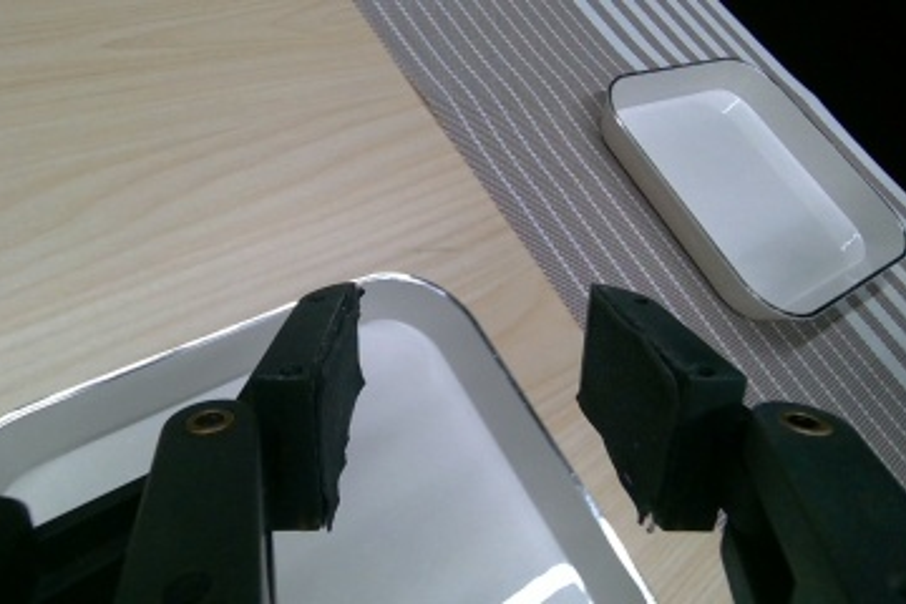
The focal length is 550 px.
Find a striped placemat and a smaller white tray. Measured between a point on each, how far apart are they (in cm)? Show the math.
Striped placemat: at (507, 61), depth ≈ 29.6 cm
Smaller white tray: at (788, 232), depth ≈ 30.0 cm
Difference in the image plane ≈ 18.2 cm
Depth difference = 30.0 - 29.6 = 0.4 cm
Straight-line distance = sqrt(difference in the image plane^2 + depth difference^2) = sqrt(18.2^2 + 0.4^2) = 18.2 cm
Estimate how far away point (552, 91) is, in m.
0.294
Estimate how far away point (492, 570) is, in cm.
16.7
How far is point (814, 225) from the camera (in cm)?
31.1
